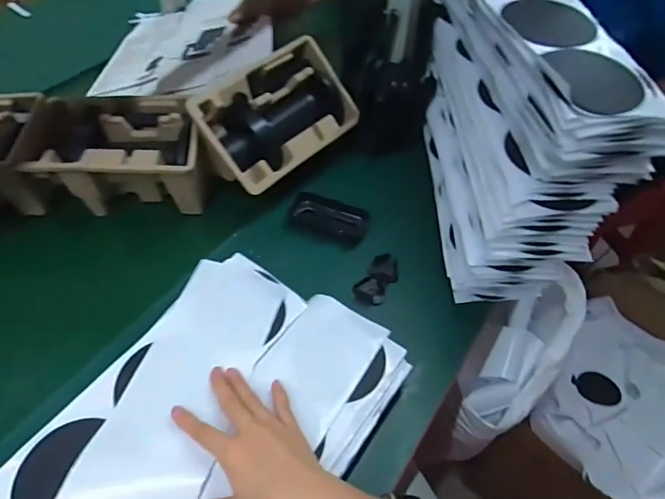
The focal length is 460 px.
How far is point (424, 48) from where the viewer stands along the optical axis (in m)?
0.73

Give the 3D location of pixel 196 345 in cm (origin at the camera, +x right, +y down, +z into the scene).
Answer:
(-13.7, 9.7, 47.1)

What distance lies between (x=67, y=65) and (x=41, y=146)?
1.767 ft

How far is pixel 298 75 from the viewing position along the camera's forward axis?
0.68 meters

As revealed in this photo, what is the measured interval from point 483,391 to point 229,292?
533mm

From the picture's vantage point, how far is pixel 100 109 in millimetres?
654

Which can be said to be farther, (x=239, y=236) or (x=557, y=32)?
(x=239, y=236)

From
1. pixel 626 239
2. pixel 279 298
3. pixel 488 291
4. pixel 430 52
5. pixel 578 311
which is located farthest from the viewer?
pixel 626 239

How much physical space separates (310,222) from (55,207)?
0.37 metres

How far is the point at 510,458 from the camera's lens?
38.70 inches

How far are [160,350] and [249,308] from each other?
0.10 m

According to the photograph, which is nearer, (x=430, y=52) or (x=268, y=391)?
(x=268, y=391)

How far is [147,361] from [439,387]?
0.32 meters

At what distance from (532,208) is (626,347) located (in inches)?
34.60

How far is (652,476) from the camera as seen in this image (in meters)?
0.94

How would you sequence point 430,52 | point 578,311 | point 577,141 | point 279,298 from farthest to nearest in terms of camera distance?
point 578,311, point 430,52, point 279,298, point 577,141

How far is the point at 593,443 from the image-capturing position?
38.40 inches

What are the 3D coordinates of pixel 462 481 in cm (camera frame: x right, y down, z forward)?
(31.4, 56.1, 109.4)

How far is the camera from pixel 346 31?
94.3cm

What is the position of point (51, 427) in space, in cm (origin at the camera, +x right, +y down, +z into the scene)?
(-25.1, 16.0, 42.1)

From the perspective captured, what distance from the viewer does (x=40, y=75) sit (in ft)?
3.31

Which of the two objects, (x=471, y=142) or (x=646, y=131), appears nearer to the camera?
(x=646, y=131)

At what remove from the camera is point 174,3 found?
1.03 m
